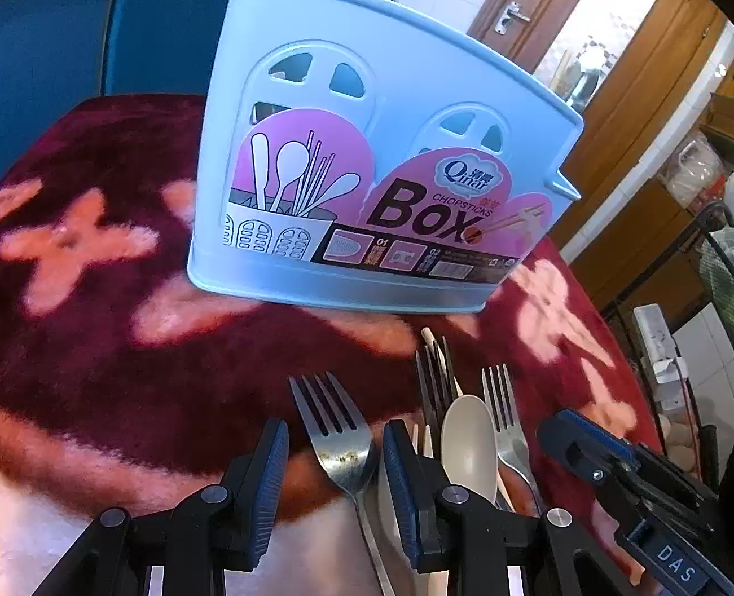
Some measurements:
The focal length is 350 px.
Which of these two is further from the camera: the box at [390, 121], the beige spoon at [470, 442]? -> beige spoon
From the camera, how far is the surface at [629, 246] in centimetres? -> 100.8
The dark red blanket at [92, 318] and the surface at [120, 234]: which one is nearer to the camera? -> dark red blanket at [92, 318]
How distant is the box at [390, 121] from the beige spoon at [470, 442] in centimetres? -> 12.9
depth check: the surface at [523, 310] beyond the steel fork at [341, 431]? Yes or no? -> yes
